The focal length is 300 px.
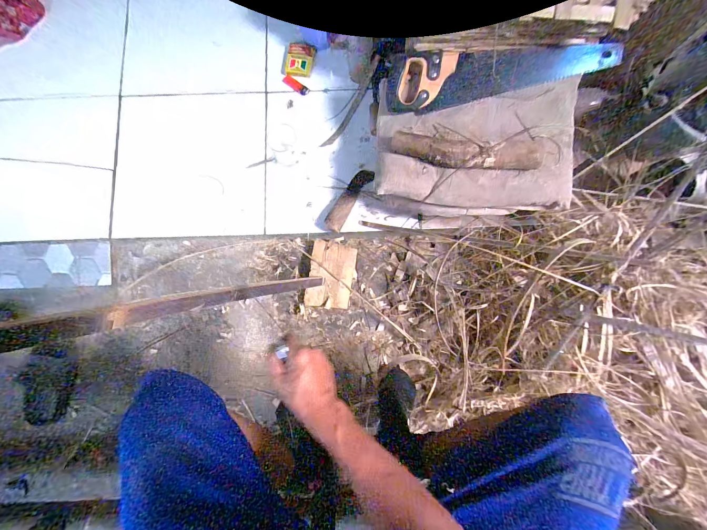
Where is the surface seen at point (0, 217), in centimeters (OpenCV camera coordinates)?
(-97.3, -13.0, 81.8)

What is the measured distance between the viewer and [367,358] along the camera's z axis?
772 mm

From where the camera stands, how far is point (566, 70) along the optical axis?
0.604 metres

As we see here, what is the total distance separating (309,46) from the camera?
31.08 inches

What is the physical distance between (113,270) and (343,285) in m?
0.605

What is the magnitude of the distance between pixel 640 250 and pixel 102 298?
1.248 meters

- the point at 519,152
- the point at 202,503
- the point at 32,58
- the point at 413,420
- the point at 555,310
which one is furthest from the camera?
the point at 32,58

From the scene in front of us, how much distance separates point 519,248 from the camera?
66.7 cm

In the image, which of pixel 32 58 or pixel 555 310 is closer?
pixel 555 310

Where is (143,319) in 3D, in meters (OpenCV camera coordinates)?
(-0.543, 0.141, 0.770)

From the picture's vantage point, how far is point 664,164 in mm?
608

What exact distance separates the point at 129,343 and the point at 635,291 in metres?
1.176

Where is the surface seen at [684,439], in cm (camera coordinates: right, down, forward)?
(62.5, 33.1, 56.2)

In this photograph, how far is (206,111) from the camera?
2.661ft

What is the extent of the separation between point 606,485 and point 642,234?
0.485 metres

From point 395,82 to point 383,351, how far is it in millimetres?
626

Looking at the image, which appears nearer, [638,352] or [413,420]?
[638,352]

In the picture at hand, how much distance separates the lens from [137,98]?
81.0 cm

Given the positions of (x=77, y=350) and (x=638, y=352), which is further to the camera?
(x=77, y=350)

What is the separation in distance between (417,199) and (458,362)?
0.400 meters

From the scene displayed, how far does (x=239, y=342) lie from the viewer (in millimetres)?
784

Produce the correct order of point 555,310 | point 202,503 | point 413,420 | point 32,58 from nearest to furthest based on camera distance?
point 202,503, point 555,310, point 413,420, point 32,58

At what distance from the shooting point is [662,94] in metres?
0.578
